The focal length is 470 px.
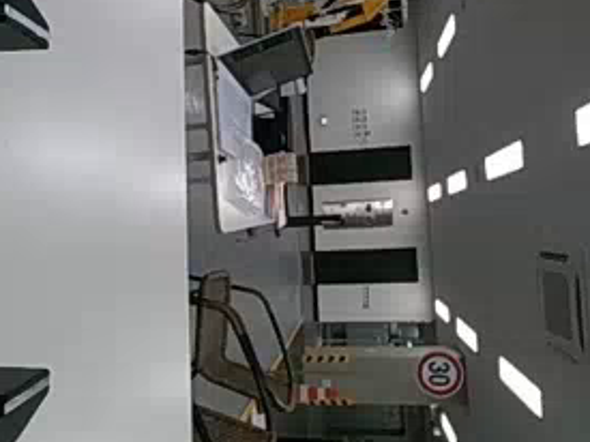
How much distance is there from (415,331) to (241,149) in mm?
8584

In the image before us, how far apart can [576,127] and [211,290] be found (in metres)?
3.154

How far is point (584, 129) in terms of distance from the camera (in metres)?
3.380

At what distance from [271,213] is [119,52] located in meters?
1.367

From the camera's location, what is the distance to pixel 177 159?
2.026 ft

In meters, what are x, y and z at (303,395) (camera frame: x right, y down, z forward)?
(0.077, 1.750, 4.727)

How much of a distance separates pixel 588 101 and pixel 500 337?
10.569 feet

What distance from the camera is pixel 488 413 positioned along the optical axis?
6.370 m

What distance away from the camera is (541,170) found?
4.287 metres

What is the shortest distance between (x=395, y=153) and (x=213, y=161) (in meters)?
7.951

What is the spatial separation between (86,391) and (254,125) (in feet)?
4.341

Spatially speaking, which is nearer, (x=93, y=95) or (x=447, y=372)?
(x=93, y=95)

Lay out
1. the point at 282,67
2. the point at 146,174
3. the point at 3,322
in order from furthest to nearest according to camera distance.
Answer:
the point at 282,67
the point at 146,174
the point at 3,322

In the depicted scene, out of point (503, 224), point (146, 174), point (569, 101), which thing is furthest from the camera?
point (503, 224)

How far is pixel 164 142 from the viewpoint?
580 mm

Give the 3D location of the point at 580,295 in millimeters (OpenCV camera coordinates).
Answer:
(2159, 560, 3659)

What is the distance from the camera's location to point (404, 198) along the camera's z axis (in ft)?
29.080

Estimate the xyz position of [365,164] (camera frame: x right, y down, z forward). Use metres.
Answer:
(1.306, -1.068, 8.771)

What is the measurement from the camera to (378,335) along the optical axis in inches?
362.59

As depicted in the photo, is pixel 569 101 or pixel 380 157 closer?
pixel 569 101

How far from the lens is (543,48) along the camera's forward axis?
4075 mm

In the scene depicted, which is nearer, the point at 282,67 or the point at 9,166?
the point at 9,166

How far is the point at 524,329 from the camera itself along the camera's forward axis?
192.30 inches
